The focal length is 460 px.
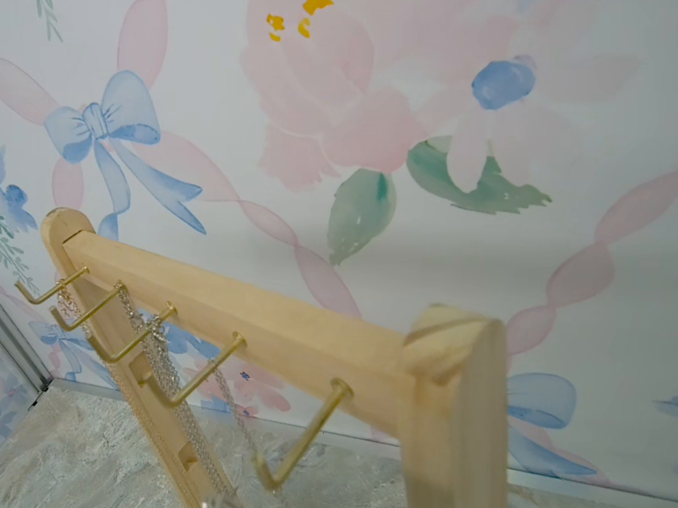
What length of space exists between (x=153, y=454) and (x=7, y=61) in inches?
17.81

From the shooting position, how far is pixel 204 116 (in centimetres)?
36.7

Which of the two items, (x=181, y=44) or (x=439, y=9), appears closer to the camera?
(x=439, y=9)

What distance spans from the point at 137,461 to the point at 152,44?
46.3 centimetres

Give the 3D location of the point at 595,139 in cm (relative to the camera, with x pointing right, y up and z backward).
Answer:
(14.0, 6.0, -31.9)

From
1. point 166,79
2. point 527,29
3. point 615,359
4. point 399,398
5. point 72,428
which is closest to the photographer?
point 399,398

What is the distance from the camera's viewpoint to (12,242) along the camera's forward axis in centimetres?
53.6

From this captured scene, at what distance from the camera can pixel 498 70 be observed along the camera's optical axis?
309mm

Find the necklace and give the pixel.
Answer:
(221, 502)

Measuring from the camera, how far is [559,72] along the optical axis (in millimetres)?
304

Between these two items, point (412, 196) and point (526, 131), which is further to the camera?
point (412, 196)

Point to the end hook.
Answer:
(301, 440)

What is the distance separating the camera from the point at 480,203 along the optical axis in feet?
1.172

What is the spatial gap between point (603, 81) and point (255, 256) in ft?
0.887

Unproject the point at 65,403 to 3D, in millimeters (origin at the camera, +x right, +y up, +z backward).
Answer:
(-433, -224, -643)

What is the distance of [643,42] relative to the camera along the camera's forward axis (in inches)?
11.39

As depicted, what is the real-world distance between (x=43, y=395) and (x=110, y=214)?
41.4 cm

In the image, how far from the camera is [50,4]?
344 millimetres

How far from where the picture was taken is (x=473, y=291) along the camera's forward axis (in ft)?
1.305
